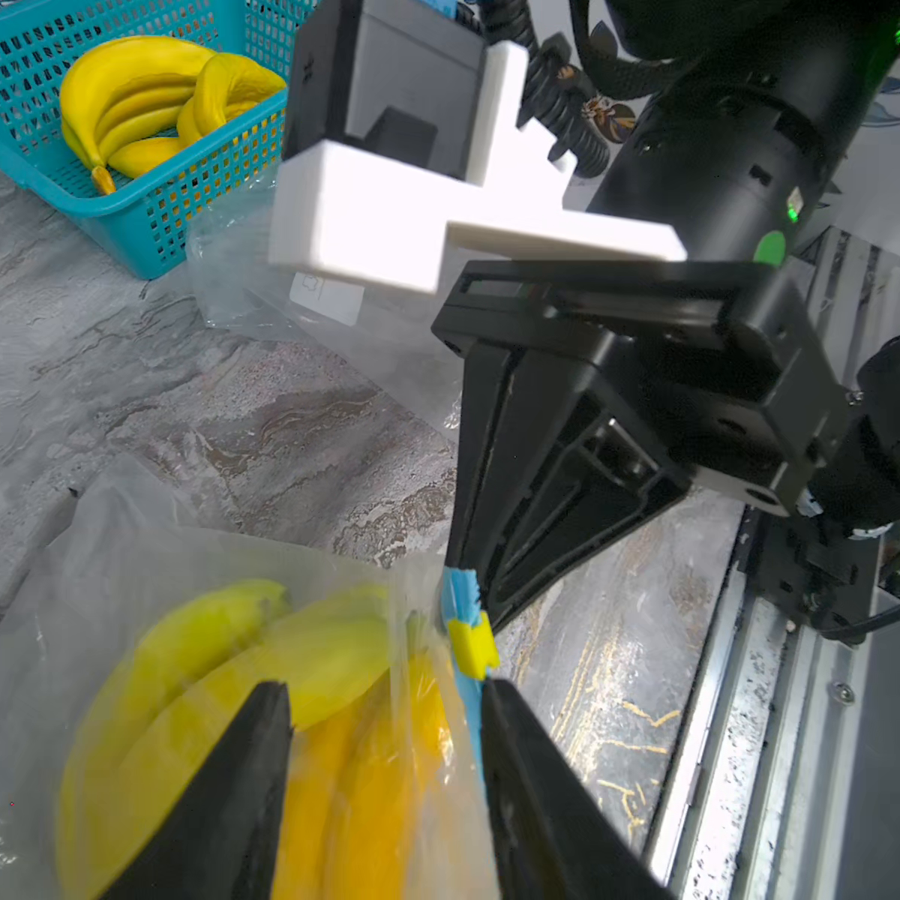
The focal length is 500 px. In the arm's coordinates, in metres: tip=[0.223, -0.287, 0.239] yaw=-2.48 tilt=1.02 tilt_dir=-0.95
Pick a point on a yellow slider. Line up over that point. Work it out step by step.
Yellow slider: at (471, 643)
Spot straight below the gripper: (362, 738)
Gap right in the image ~ 0.022 m
Gap up in the image ~ 0.016 m
Image right, in the arm's axes = (cos(yaw), sin(yaw)) = (cos(-2.48), sin(-2.48)) = (-0.789, -0.614)
Image up, in the arm's axes = (-sin(yaw), cos(yaw)) = (0.614, -0.789)
Move = gap right * image right + gap up * image up = 0.022 * (-0.789, -0.614) + 0.016 * (0.614, -0.789) = (-0.008, -0.026) m
Goal = tip + move = (0.223, -0.287) + (-0.008, -0.026) = (0.215, -0.313) m
Length of the move = sqrt((-0.008)**2 + (-0.026)**2) = 0.027 m
Already lined up (within 0.02 m)? 0.027 >= 0.02, so no
